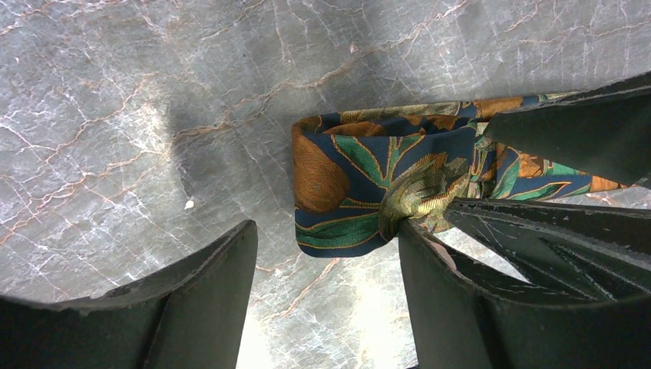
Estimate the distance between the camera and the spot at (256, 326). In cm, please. 18.6 cm or so.
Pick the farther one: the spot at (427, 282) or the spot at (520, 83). The spot at (520, 83) is the farther one.
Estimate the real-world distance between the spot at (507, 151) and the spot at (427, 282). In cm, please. Somewhere around 10.8 cm.
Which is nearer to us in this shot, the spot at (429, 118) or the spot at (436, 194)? The spot at (436, 194), it seems.
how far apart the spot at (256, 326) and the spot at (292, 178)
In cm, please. Somewhere around 8.8 cm.
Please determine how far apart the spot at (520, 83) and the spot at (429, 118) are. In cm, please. Around 6.8 cm.
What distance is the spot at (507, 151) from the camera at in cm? The spot at (507, 151) sits about 17.5 cm away.
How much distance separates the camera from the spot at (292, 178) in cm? 16.6 cm from the camera.
